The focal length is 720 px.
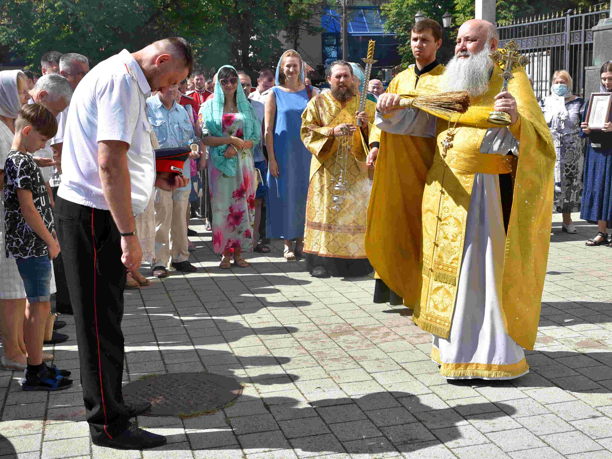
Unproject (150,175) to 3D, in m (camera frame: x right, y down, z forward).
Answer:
(-0.79, -0.28, 3.68)

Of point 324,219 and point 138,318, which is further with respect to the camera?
point 324,219

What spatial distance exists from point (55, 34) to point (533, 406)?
95.2 ft

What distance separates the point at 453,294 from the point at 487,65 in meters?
1.48

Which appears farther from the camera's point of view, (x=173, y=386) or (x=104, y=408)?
(x=173, y=386)

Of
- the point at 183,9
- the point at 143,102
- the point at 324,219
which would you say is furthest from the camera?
the point at 183,9

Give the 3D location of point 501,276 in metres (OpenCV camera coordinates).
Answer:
(1.24, 0.30, 4.56)

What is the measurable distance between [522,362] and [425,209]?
3.85ft

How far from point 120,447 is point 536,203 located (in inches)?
110

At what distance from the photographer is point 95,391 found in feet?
11.9

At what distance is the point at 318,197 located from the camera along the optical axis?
25.5 ft

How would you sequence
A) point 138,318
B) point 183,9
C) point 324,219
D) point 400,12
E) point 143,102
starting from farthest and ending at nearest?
point 400,12 → point 183,9 → point 324,219 → point 138,318 → point 143,102

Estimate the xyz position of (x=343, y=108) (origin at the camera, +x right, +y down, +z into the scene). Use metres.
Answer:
(0.39, -1.28, 7.62)

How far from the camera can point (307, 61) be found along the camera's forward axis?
5241 centimetres

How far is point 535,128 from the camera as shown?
4441 mm

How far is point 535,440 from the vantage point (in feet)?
12.2

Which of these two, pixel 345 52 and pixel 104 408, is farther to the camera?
pixel 345 52

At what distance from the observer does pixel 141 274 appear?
759 centimetres

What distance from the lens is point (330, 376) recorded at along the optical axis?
15.5ft

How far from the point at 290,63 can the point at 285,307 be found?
10.4ft

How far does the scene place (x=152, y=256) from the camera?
305 inches

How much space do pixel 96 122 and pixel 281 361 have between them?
2.33 metres

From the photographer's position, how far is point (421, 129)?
16.3ft
